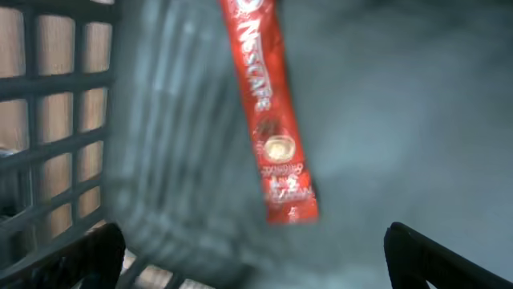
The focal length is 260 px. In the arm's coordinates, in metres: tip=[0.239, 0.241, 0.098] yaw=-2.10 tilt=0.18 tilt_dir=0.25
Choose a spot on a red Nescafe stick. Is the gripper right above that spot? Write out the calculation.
Red Nescafe stick: pixel (272, 120)
Going straight down, the gripper lands at: (270, 161)
Error right in the image ≈ 0.001 m
Error up in the image ≈ 0.026 m
Image right, in the arm's axes = (cos(yaw), sin(yaw)) = (cos(-2.10), sin(-2.10)) = (-0.505, -0.863)
Image up, in the arm's axes = (-sin(yaw), cos(yaw)) = (0.863, -0.505)
Move = error right × image right + error up × image up = 0.001 × (-0.505, -0.863) + 0.026 × (0.863, -0.505) = (0.022, -0.014) m
Target = tip + move = (0.239, 0.241) + (0.022, -0.014) = (0.261, 0.227) m
Distance to move = √(0.022² + (-0.014)²) = 0.026 m
Lined up (within 0.02 m)? 0.026 ≥ 0.02, so no
